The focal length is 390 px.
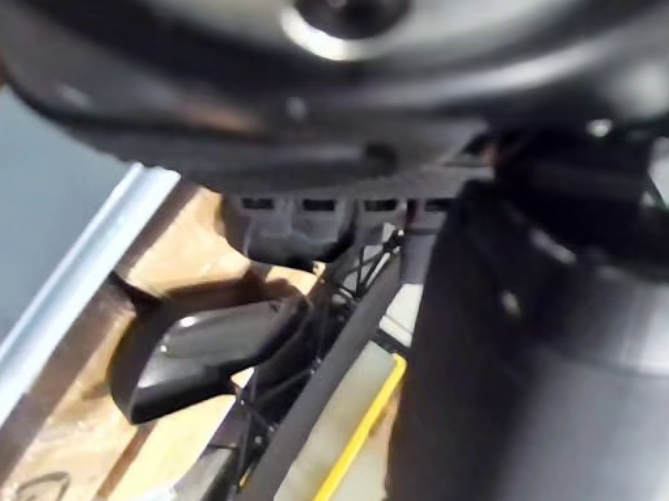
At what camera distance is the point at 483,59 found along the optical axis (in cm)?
4.5

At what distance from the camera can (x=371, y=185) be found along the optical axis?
78mm

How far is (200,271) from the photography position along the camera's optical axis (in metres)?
0.40

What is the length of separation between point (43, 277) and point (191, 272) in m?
0.12

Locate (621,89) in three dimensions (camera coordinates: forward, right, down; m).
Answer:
(0.047, 0.035, -0.020)

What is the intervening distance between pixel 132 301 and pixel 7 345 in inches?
3.54

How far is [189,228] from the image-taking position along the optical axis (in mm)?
361

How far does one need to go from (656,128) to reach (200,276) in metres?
0.40

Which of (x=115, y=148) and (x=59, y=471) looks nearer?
(x=115, y=148)

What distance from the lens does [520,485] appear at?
0.155 ft

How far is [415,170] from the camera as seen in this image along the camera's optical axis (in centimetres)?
6.2

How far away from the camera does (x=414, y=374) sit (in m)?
0.06

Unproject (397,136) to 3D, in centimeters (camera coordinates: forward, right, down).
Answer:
(5.4, 0.9, -1.6)

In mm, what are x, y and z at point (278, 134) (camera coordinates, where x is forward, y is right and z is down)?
(54, -8, -16)

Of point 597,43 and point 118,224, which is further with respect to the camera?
point 118,224

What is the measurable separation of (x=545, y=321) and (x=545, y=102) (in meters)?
0.03

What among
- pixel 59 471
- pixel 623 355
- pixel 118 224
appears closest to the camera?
pixel 623 355

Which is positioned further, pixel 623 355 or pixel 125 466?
pixel 125 466

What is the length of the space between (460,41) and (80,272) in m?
0.33

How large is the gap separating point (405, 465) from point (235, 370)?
46.6 centimetres

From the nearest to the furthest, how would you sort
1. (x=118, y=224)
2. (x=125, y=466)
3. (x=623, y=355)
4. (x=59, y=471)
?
1. (x=623, y=355)
2. (x=118, y=224)
3. (x=59, y=471)
4. (x=125, y=466)

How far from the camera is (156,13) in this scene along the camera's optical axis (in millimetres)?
46

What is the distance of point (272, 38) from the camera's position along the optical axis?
0.05 meters
